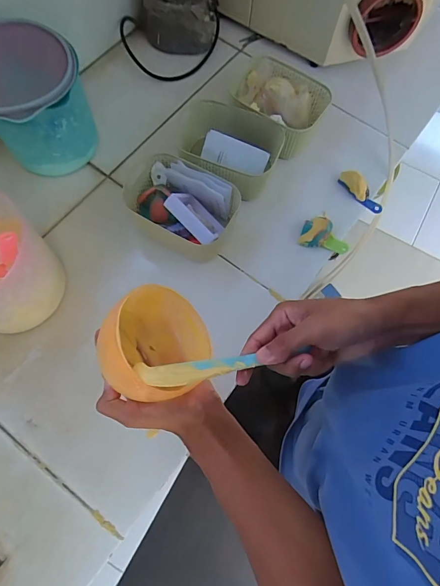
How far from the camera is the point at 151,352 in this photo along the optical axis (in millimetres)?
405

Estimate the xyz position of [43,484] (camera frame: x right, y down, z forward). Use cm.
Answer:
(-23.7, 25.7, 46.8)

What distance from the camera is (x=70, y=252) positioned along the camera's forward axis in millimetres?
639

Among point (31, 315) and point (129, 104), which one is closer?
point (31, 315)

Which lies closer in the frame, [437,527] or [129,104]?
[437,527]

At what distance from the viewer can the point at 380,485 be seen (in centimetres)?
25.8

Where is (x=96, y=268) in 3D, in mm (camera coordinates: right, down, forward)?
(-228, -46, 658)

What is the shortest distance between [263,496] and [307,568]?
61mm

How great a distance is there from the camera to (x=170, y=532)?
3.956 feet

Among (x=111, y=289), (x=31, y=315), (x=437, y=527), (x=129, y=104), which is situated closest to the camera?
(x=437, y=527)

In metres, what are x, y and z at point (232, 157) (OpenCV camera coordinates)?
(0.021, -0.224, 0.596)

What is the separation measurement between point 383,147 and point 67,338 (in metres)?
0.662

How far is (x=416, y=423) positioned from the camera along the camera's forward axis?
270 mm

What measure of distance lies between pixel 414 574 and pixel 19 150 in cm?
71.1

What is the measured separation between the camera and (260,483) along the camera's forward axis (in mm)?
324

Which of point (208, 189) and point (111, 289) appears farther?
point (111, 289)

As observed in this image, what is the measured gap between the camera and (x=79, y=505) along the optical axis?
461mm

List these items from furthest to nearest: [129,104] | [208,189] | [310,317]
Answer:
[129,104] > [208,189] > [310,317]

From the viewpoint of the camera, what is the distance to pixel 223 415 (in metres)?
0.356

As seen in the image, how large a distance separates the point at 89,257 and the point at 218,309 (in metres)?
0.260

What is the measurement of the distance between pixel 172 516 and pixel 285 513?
110.9 cm

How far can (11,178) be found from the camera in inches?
24.34

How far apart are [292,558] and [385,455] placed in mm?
118
